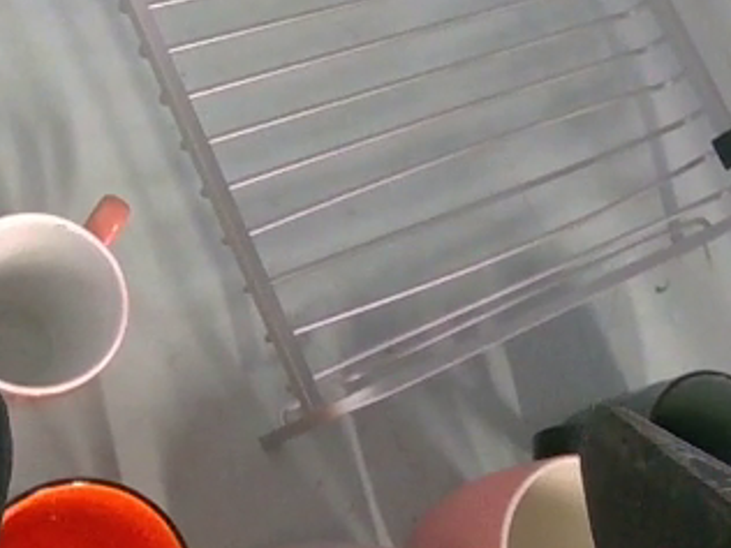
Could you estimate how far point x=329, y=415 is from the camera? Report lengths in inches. Looks like 16.3 inches.
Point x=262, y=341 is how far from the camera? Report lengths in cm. Close to 48.6 centimeters.
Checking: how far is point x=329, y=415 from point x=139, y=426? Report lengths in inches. Roughly 3.7 inches.
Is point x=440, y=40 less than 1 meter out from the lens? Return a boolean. true
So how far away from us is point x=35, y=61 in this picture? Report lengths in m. 0.475 meters or so.
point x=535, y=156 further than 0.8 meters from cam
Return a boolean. false
